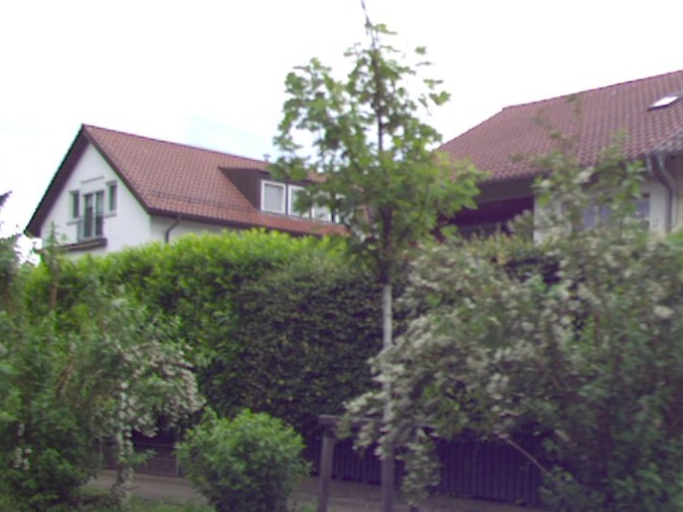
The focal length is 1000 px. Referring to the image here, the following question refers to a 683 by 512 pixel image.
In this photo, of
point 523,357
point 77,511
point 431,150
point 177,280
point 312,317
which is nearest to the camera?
point 523,357

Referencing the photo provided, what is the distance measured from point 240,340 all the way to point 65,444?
2.91 metres

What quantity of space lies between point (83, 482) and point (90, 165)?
3070 cm

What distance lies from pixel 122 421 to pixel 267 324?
259cm

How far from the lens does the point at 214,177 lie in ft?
136

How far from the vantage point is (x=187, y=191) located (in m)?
39.0

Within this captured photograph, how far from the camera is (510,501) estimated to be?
391 inches

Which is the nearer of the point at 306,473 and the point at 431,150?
the point at 431,150

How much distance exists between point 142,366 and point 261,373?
280 cm

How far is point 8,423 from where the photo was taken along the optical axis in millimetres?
9827

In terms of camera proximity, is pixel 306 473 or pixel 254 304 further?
pixel 254 304

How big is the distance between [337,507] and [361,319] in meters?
2.04

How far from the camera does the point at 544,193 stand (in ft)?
19.6

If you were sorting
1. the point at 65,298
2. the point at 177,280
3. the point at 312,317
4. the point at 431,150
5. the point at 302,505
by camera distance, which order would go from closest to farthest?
the point at 431,150 < the point at 302,505 < the point at 312,317 < the point at 177,280 < the point at 65,298

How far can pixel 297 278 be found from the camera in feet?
40.5

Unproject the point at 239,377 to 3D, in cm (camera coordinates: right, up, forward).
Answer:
(-126, -151, 1290)

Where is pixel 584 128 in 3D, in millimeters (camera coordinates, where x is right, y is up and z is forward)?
(1184, 602, 4840)

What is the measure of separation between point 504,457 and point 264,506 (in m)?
2.61

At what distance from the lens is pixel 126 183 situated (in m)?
37.3

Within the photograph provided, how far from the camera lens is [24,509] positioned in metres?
10.5

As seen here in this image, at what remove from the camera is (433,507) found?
1061 cm

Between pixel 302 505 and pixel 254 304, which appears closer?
pixel 302 505

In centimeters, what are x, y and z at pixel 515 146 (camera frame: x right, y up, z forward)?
(88, 53, 503)
